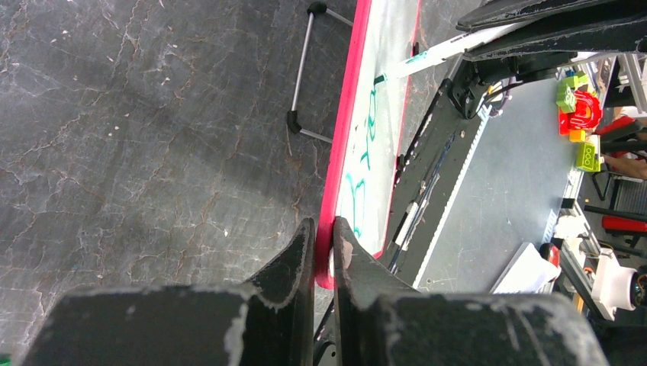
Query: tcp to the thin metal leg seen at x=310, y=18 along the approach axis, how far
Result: 0.308 m
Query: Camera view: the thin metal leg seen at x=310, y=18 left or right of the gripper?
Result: left
